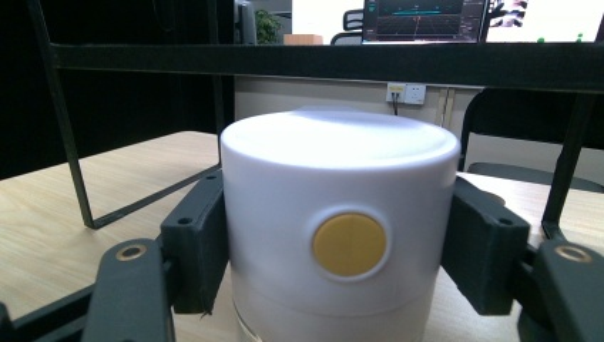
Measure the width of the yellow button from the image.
15 millimetres.
